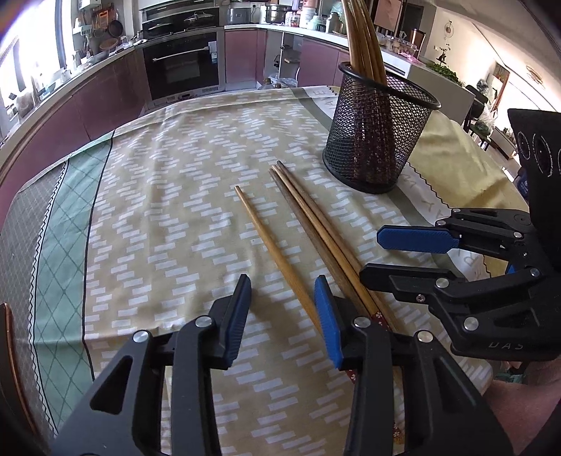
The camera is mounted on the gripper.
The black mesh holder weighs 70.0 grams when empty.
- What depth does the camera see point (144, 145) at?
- Roughly 20.4 cm.
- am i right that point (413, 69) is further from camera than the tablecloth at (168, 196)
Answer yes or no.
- yes
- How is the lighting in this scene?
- Bright indoor light
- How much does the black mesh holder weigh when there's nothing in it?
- It weighs 70.0 grams when empty.
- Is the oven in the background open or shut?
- The oven door is shut.
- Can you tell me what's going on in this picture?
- A black gripper with blue parts reaches over thin sticks lying on a patterned tablecloth, near a black mesh holder with more sticks, with a kitchen in the background.
